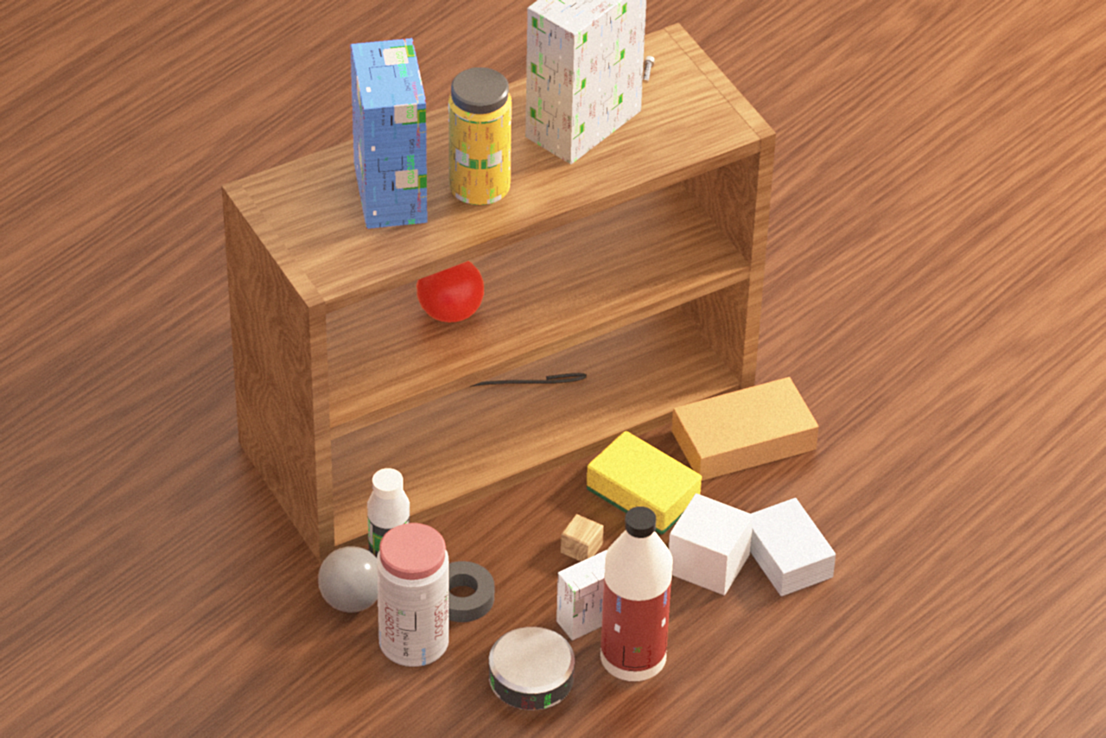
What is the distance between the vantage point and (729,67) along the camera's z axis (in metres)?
4.20

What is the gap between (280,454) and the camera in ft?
11.94

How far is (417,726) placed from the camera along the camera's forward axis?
11.492 ft

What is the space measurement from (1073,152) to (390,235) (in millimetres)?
1010

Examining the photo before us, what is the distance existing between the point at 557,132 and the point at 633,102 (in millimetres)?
98

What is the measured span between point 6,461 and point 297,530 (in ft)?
1.06

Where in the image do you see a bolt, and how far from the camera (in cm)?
(648,65), 361.8 cm

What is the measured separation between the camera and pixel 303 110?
13.549ft

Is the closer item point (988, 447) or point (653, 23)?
point (988, 447)

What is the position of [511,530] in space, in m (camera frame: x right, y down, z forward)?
(-0.044, 0.167, 3.684)

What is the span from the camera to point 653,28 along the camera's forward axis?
424.3 centimetres

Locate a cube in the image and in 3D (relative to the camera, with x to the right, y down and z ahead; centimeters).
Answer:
(581,538), at (3.0, 17.4, 363.5)

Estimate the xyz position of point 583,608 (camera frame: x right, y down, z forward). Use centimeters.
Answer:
(3.1, 24.1, 355.6)

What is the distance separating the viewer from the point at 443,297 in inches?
140.76

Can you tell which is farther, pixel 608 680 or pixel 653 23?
pixel 653 23

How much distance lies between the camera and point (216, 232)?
156.86 inches

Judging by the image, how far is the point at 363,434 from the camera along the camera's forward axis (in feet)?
12.31

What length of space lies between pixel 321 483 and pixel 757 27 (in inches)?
38.80

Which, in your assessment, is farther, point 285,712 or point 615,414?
point 615,414
